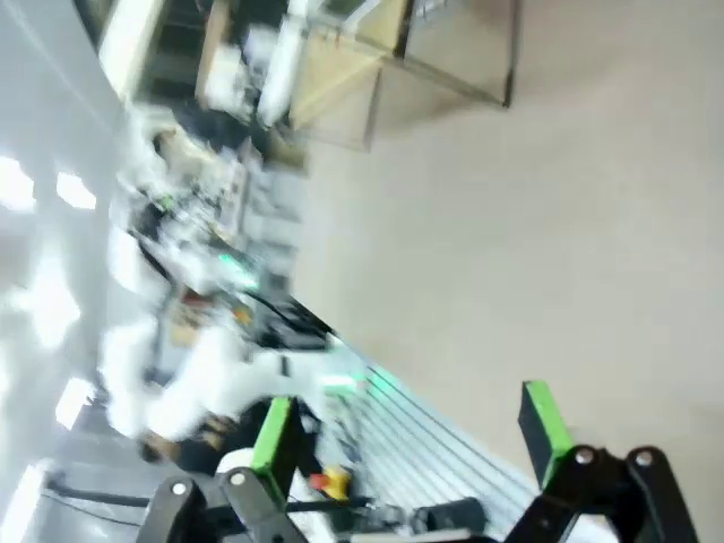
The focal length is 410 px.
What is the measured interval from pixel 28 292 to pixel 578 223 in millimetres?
3853

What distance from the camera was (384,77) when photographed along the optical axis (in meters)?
0.796

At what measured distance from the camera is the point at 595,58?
31.8cm

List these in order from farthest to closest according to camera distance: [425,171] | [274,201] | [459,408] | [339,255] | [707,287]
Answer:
[274,201] → [339,255] → [425,171] → [459,408] → [707,287]

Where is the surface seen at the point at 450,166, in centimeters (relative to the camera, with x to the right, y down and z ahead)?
(13.4, -15.9, 54.1)

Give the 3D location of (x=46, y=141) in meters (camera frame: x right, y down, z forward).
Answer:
(-2.721, -1.246, 2.784)

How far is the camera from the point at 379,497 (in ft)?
2.780

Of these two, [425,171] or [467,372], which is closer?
[467,372]

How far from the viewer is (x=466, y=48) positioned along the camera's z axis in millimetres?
519

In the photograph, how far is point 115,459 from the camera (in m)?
4.017

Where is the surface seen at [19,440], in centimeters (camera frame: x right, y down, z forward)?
(-270.9, 128.5, 236.0)

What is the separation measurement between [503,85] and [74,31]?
4.122 metres

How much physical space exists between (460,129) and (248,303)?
7.400ft

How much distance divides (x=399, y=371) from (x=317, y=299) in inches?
16.62

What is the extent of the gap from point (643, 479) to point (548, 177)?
36.3 cm

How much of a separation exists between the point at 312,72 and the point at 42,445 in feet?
13.467

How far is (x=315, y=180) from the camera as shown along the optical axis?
1149 millimetres

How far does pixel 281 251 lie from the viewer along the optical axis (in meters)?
2.772

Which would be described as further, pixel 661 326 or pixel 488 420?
pixel 488 420

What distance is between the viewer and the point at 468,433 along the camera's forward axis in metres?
0.446

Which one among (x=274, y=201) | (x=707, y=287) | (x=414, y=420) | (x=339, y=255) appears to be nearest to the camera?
(x=707, y=287)

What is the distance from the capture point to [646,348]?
0.851ft

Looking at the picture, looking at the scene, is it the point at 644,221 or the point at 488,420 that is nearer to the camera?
the point at 644,221
